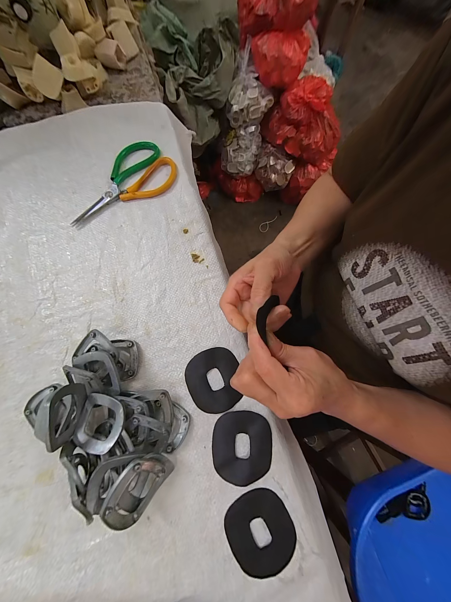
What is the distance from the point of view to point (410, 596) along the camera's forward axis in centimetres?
43.2

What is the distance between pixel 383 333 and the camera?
0.728 ft

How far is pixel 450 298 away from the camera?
6.89 inches

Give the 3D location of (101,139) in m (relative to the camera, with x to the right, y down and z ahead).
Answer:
(-0.223, -0.292, 0.370)

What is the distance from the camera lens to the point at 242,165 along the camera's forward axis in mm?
1024

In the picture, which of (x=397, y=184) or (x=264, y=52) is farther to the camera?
(x=264, y=52)

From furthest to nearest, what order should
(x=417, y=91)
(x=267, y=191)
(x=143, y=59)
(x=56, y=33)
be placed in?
(x=267, y=191)
(x=143, y=59)
(x=56, y=33)
(x=417, y=91)

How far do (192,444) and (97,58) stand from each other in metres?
0.686

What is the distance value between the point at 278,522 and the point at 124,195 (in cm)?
50.7

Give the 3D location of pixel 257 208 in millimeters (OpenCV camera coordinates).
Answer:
(186, -533, 1183)

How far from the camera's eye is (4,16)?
1.038 ft

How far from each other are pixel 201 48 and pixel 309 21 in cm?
41.2

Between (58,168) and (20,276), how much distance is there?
201mm

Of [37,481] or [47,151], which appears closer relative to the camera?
[37,481]

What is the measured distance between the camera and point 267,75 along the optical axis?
32.72 inches

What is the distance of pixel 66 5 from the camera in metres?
0.341

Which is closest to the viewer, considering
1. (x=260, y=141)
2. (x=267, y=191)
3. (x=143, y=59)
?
(x=143, y=59)

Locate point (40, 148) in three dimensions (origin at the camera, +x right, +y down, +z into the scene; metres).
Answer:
(-0.332, -0.274, 0.368)

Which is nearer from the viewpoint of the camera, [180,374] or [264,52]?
[180,374]

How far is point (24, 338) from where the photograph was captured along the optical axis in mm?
298

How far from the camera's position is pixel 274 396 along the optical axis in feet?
0.572

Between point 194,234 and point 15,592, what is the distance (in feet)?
1.557

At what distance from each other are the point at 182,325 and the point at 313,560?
1.051ft
